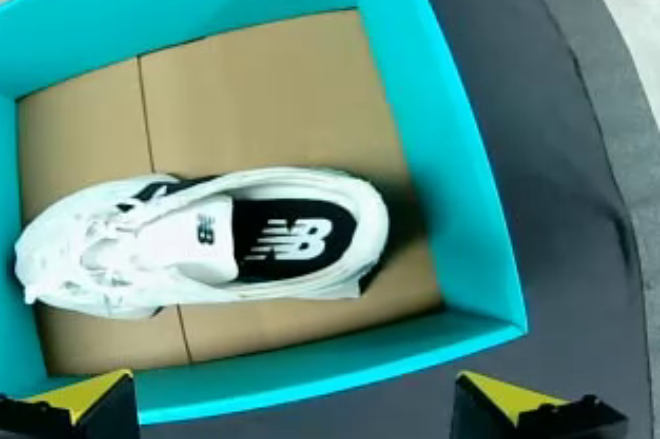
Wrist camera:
(1) If the robot picked up the tongue, which horizontal direction would it need to carry it to reach the white logo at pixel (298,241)?
Solution: Right.
(2) If the white shoe were picked up and set down at the white logo, which way would it have moved across the image: left or right?
Solution: Right.
(3) Is the white shoe narrow enough relative to a 0.04 m gripper opening? True or false?
Solution: False.
